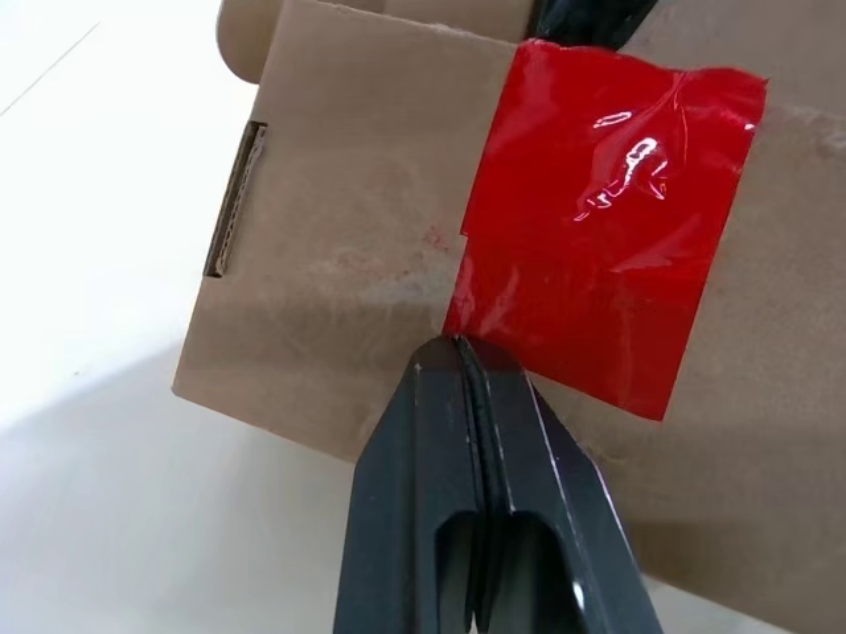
Prompt: gripper aperture needed for the red tape? Answer in centimetres. A rough figure will do. Just the number.
Response: 4

Prompt: i need the depth for the red tape
Answer in centimetres. A rough figure will do. Just the number.
Response: 9

